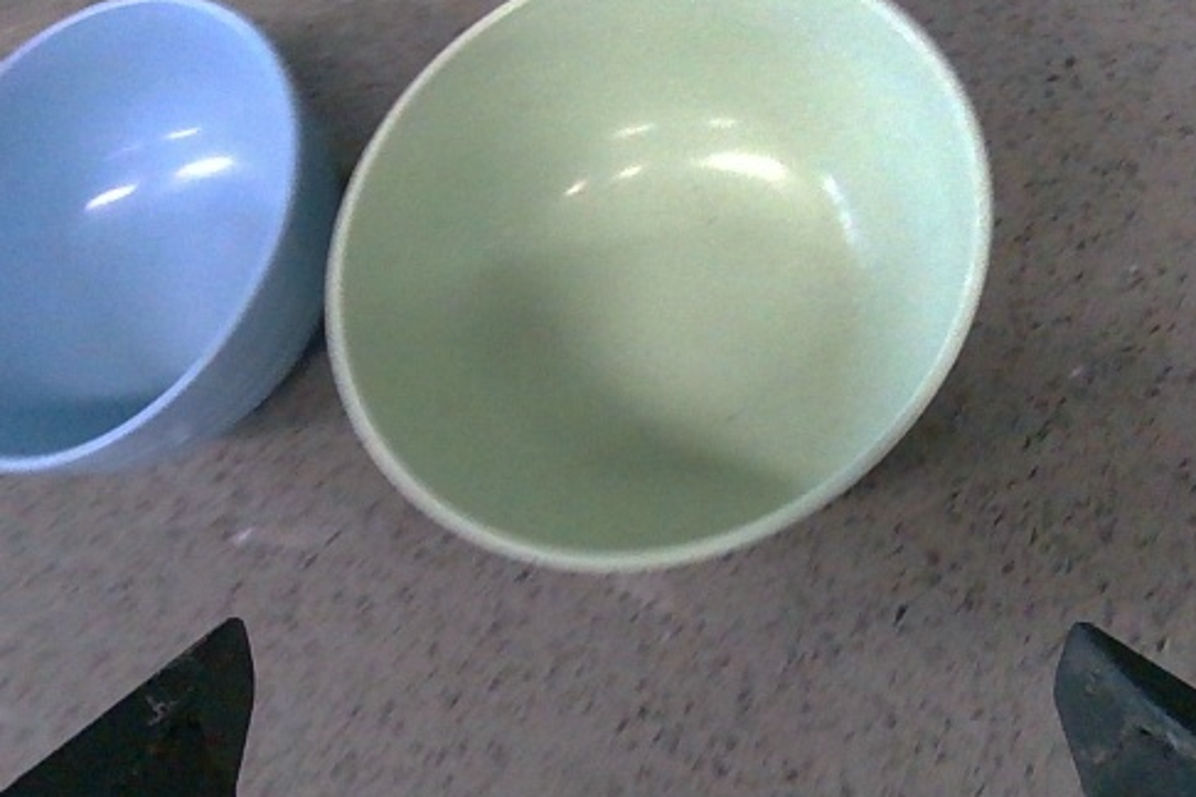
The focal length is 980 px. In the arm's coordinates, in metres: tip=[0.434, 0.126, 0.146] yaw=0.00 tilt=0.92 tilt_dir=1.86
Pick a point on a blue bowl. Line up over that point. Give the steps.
Blue bowl: pixel (99, 281)
Spot straight below the gripper: (785, 718)
Error right in the image ≈ -0.194 m
Error up in the image ≈ 0.127 m
Image right, in the arm's axes = (cos(yaw), sin(yaw)) = (cos(0.00), sin(0.00)) = (1.000, 0.000)
Image up, in the arm's axes = (-sin(yaw), cos(yaw)) = (0.000, 1.000)
Move = error right × image right + error up × image up = -0.194 × (1.000, 0.000) + 0.127 × (0.000, 1.000) = (-0.194, 0.127) m
Goal = tip + move = (0.434, 0.126) + (-0.194, 0.127) = (0.240, 0.253) m
Distance to move = √((-0.194)² + 0.127²) = 0.232 m
Lined up to begin with (within 0.02 m)? 0.232 ≥ 0.02, so no
